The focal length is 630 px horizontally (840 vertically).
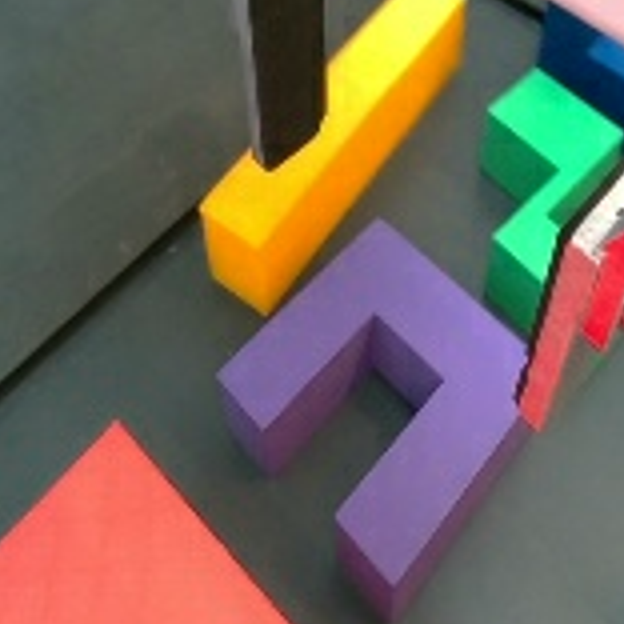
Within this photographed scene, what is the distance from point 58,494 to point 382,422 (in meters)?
0.136

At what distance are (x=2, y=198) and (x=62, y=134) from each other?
0.036m

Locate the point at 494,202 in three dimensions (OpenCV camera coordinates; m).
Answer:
(0.102, -0.046, 0.348)

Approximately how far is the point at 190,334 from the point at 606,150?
226 millimetres

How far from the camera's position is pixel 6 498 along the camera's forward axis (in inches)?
10.79

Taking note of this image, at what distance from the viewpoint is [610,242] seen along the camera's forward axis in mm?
93

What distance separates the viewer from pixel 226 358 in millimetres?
305

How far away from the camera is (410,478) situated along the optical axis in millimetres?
234

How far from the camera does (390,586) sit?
216 mm

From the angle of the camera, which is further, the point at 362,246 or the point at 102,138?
the point at 102,138

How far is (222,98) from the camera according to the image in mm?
357

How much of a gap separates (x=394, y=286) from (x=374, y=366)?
31 millimetres

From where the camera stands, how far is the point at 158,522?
0.204m

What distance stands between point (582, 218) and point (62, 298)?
266 mm

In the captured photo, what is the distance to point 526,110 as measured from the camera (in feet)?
1.111

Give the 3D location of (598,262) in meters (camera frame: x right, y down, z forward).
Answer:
(0.044, -0.006, 0.094)

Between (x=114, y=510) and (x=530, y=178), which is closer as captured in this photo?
(x=114, y=510)

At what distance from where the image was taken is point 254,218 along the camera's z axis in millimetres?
297

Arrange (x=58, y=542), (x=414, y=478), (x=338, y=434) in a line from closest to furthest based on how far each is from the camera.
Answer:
(x=58, y=542) < (x=414, y=478) < (x=338, y=434)

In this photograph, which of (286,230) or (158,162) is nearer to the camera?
(286,230)

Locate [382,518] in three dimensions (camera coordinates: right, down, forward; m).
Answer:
(0.026, 0.057, 0.226)

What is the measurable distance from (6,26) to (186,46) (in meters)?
0.085

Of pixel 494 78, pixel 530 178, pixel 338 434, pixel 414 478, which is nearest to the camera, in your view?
pixel 414 478
